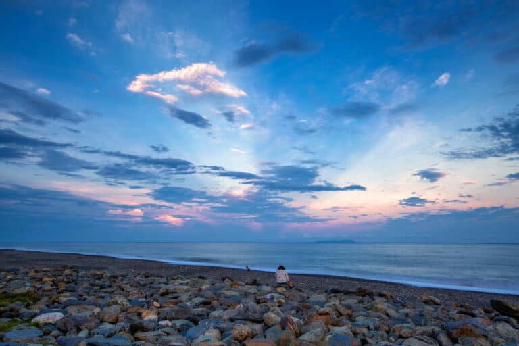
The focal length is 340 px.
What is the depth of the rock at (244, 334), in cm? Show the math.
Edges: (232, 333), (254, 333)
Real size ≈ 37.0 cm
Apparent size = 254 − 232 = 22 px
Depth = focal length × real size / apparent size = 340 × 37.0 / 22 = 571.8 cm
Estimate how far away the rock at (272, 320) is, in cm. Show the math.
Edges: (262, 319), (281, 319)
Real size ≈ 35.6 cm
Apparent size = 281 − 262 = 19 px
Depth = focal length × real size / apparent size = 340 × 35.6 / 19 = 637.1 cm
